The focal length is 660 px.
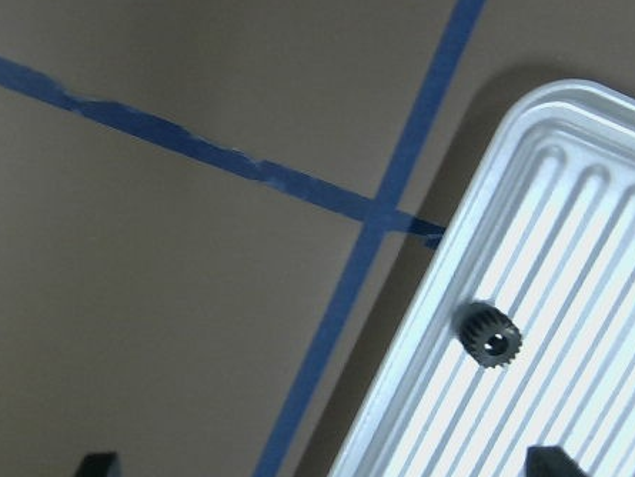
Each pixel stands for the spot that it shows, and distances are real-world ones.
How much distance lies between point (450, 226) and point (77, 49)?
155mm

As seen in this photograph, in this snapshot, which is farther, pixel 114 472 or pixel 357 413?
pixel 357 413

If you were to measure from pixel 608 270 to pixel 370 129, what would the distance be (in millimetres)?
113

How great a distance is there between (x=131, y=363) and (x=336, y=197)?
10.6cm

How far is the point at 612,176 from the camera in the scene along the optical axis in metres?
0.26

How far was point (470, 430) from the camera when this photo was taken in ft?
0.94

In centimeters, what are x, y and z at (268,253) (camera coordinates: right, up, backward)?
(-1.9, -0.6, -25.8)

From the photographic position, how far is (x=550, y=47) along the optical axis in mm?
249

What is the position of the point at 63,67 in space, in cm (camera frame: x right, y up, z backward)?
(-9.2, 6.2, -23.2)

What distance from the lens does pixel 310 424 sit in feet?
0.92

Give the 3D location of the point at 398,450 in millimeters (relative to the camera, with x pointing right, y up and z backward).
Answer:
(34, -90, -286)

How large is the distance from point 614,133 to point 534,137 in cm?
3.1

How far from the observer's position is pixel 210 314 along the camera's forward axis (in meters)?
0.26

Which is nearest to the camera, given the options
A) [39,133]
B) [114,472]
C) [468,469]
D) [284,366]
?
[114,472]

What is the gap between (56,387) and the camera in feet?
0.87

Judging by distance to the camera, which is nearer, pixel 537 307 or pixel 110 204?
pixel 110 204

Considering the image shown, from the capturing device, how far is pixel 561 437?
292mm

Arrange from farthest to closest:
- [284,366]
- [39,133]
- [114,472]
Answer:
1. [284,366]
2. [39,133]
3. [114,472]

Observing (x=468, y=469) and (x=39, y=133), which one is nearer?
(x=39, y=133)

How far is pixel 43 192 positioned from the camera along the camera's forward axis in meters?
0.24

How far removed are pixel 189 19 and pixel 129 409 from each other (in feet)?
0.52

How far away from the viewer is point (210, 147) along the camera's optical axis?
0.24 meters

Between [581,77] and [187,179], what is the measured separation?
0.502 ft
